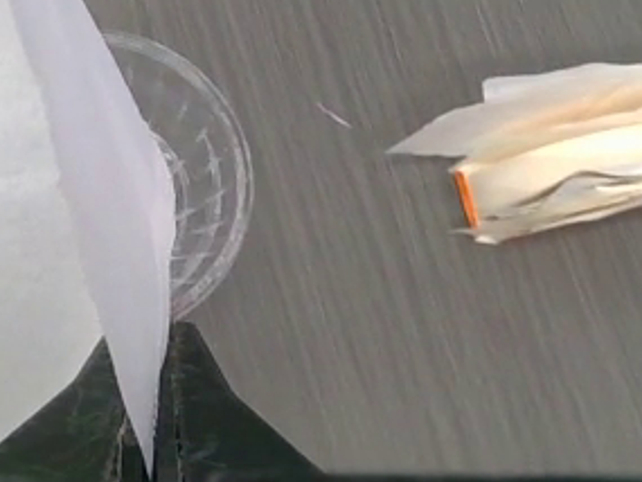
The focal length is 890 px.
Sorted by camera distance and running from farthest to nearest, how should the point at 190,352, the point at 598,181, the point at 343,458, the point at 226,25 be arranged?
the point at 226,25, the point at 343,458, the point at 598,181, the point at 190,352

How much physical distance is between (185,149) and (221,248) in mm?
44

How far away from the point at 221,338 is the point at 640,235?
27.2 centimetres

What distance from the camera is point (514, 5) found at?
1.944 ft

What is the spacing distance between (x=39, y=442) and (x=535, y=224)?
1.411 feet

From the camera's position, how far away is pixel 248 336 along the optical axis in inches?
19.60

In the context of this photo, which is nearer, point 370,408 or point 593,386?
point 370,408

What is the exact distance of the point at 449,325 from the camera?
0.534 meters

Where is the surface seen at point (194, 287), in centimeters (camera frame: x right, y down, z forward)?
(-4.2, 1.5, 29.2)

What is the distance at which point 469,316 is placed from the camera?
53.8 cm

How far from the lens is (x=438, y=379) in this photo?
52.5 cm

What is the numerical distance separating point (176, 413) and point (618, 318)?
50.8 centimetres

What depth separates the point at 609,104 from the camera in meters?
0.482

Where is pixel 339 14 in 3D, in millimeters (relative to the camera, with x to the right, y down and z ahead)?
(10, -141, 555)

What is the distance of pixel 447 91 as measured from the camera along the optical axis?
56.5 centimetres

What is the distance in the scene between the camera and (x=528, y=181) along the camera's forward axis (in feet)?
1.644

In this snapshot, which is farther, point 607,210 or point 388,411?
point 388,411

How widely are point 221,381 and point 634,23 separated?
1.880 feet

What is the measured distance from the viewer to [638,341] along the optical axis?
56.7cm

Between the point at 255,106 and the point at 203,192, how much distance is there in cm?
22.6

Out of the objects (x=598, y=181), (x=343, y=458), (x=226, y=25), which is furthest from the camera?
(x=226, y=25)

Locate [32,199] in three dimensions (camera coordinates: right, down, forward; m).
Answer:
(-0.043, -0.006, 0.126)

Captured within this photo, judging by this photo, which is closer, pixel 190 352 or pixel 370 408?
pixel 190 352
